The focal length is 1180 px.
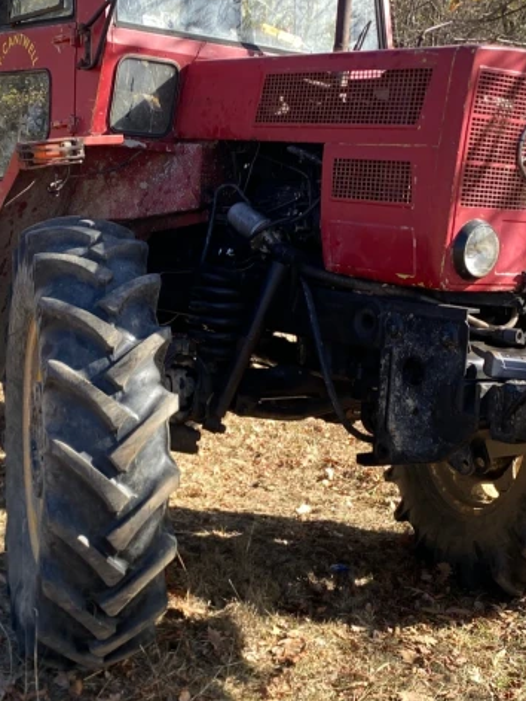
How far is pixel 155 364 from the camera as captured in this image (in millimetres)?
3654

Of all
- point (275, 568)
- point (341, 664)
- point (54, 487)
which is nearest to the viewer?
point (54, 487)

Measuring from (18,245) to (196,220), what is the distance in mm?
686

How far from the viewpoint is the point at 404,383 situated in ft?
12.5

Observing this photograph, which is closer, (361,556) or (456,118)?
(456,118)

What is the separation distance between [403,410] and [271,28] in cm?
189

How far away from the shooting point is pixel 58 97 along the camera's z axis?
4575 millimetres

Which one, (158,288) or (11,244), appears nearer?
(158,288)

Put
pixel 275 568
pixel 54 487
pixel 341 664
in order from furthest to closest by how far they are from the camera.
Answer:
pixel 275 568
pixel 341 664
pixel 54 487

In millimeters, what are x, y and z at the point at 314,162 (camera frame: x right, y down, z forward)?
(179, -663, 4167)

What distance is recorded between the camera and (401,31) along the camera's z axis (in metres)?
15.3

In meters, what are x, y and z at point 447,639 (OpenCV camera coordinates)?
(0.68, 1.07, 4.46)

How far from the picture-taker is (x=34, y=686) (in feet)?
12.2

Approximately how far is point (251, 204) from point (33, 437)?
1.19 m

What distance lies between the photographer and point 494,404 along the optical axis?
3635mm

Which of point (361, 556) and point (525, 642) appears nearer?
point (525, 642)

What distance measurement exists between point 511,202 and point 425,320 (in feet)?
1.58

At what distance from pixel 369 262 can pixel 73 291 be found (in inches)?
37.9

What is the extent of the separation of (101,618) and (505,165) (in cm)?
188

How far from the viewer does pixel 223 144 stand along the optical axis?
14.7 ft

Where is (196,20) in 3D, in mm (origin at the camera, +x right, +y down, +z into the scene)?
(-261, -1302, 4610)

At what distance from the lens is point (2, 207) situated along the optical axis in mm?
4352

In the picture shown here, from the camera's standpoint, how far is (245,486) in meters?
6.37
